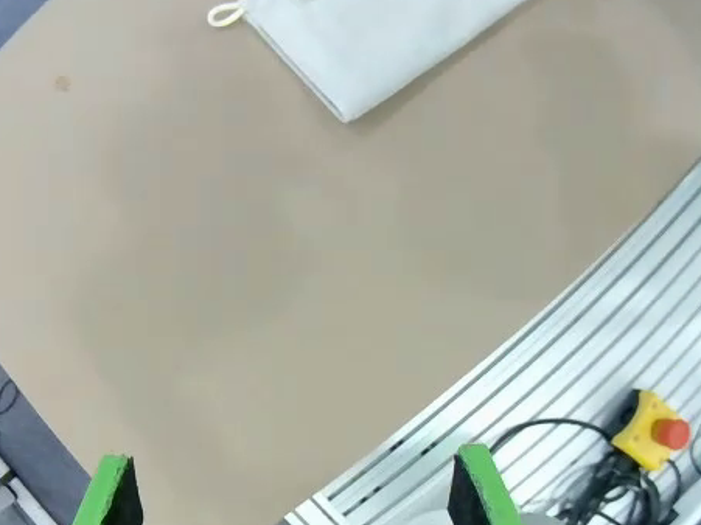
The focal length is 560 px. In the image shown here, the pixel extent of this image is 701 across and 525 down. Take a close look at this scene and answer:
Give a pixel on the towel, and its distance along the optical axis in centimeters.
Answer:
(423,5), 52.3 centimeters

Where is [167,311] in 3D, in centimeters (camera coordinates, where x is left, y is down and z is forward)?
(17.8, 4.6, 52.7)

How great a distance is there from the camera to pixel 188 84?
525mm

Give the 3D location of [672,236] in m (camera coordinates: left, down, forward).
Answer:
(-0.427, -0.041, 0.666)

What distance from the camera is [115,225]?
0.526 meters

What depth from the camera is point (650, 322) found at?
668 millimetres

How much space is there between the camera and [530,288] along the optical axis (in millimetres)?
528

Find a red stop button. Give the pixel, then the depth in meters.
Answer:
(664, 432), 0.582 meters

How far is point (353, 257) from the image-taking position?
0.528 meters

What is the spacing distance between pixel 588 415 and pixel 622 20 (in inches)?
18.80

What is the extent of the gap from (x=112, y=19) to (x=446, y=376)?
0.502 meters

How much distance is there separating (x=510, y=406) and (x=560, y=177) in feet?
0.970

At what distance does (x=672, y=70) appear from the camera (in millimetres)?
527

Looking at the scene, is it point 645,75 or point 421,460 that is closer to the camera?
point 645,75

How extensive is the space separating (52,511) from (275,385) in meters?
1.360

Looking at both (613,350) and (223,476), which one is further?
(613,350)

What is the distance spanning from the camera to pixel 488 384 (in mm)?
668

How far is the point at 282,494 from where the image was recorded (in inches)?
20.81
